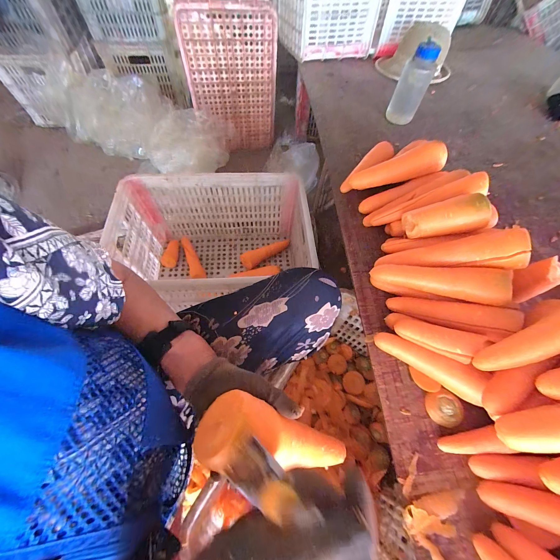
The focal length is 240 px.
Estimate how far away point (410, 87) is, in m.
0.636
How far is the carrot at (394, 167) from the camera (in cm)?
53.1
